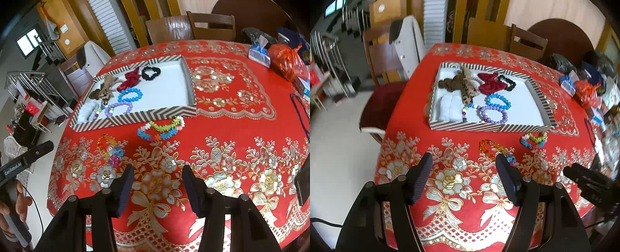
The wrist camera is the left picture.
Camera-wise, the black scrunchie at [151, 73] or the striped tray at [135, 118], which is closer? The striped tray sits closer.
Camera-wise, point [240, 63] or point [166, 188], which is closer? Point [166, 188] sits closer.
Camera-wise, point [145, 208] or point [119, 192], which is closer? Point [119, 192] sits closer.
